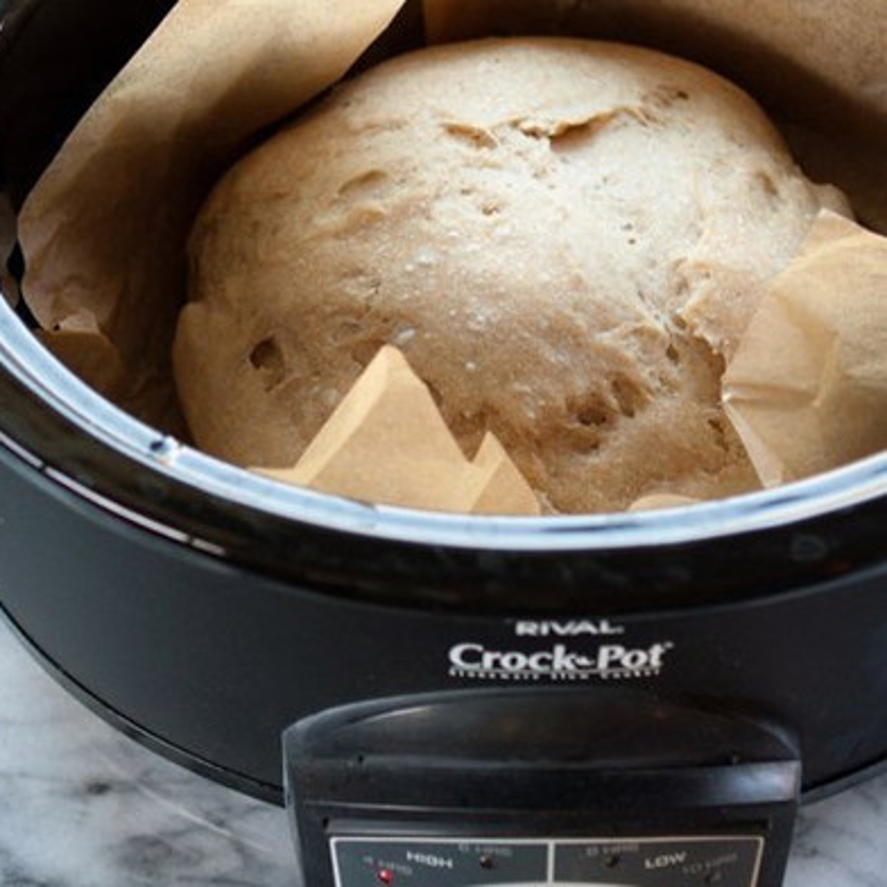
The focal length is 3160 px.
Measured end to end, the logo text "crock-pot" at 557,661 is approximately 50 millimeters.
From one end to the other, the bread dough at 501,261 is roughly 181 millimeters.
